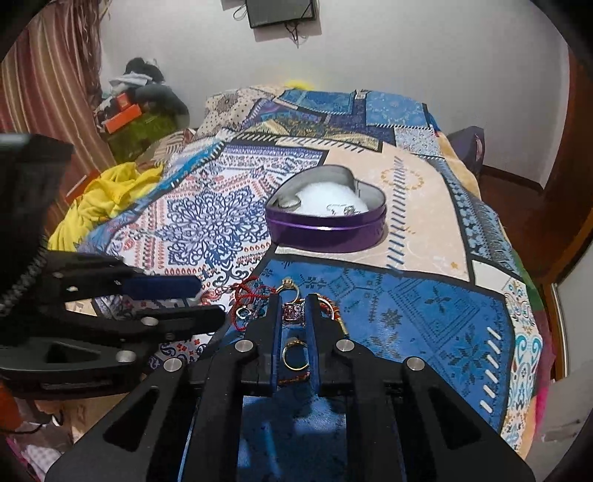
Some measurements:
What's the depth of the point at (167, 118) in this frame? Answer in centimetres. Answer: roughly 143.7 cm
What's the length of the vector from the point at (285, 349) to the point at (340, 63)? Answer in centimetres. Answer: roughly 148.8 cm
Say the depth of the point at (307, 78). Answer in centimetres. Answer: roughly 115.2 cm
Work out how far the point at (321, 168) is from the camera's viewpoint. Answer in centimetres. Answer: roughly 23.3 cm
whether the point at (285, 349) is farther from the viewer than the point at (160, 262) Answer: no
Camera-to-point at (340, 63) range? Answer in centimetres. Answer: roughly 102.5 cm
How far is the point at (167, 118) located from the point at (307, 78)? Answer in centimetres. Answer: roughly 112.0 cm
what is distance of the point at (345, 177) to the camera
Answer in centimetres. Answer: roughly 22.1 cm
